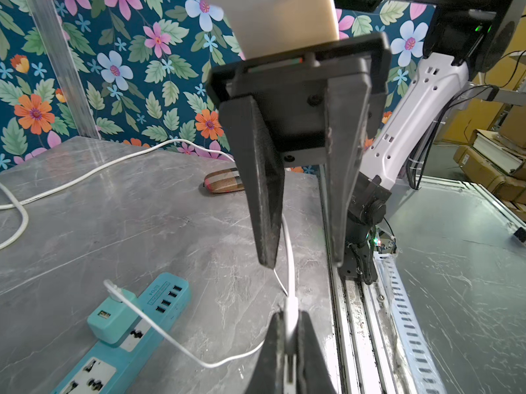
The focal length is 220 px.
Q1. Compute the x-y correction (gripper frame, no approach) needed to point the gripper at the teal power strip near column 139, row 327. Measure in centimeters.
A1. In the gripper frame, pointing the fingers straight at the teal power strip near column 139, row 327 calls for a shift of 19.0 cm left and 16.6 cm down.

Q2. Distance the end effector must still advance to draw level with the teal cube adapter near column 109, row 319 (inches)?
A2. Around 3.6 in to go.

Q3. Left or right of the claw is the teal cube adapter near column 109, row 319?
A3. The answer is left.

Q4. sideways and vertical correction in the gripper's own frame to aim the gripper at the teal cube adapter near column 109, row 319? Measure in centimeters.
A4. To center the teal cube adapter near column 109, row 319 on the tool axis, the gripper moves 19.5 cm left and 12.4 cm down.

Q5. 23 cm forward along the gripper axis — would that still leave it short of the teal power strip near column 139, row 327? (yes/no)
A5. no

